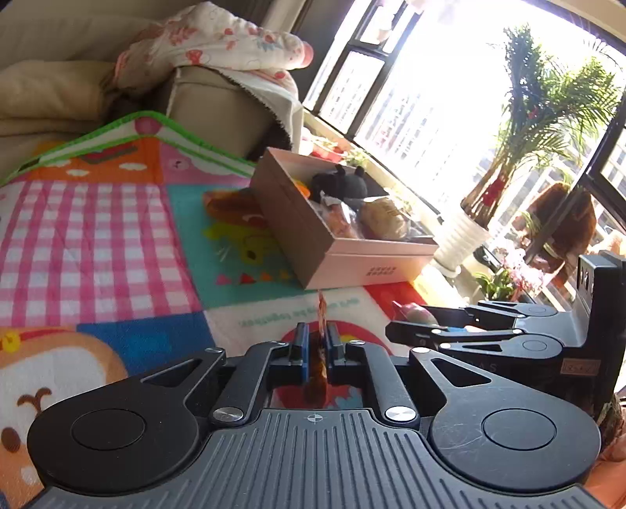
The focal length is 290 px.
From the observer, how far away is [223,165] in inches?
16.81

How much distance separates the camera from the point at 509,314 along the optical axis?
207 mm

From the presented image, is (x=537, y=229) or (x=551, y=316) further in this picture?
(x=537, y=229)

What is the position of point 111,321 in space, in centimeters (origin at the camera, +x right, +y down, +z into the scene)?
(-15.1, 4.7, 17.7)

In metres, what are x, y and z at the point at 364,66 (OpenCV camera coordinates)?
(0.523, -2.005, 2.553)

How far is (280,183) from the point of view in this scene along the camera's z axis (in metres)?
0.340

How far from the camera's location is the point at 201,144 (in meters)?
0.435

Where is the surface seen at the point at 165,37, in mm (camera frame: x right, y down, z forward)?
(-275, -409, 372)

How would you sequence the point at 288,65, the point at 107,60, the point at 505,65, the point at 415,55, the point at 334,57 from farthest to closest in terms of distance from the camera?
the point at 334,57
the point at 415,55
the point at 505,65
the point at 107,60
the point at 288,65

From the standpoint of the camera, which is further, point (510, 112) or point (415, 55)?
point (415, 55)

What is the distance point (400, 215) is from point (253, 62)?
39.2 cm

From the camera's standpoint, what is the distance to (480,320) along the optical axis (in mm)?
237

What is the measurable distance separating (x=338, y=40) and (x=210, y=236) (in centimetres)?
351.7

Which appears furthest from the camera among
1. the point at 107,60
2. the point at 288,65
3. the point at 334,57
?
the point at 334,57

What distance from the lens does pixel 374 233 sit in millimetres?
375

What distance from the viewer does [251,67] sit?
46.0 cm

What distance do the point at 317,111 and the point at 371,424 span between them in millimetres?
3513

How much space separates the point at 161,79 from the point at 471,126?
234.6 cm

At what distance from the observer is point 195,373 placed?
0.250 feet

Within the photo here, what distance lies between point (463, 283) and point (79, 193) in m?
1.983

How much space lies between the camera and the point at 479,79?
1785 mm

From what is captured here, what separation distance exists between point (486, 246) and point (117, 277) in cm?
220.5

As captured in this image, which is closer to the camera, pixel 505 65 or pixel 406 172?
pixel 505 65
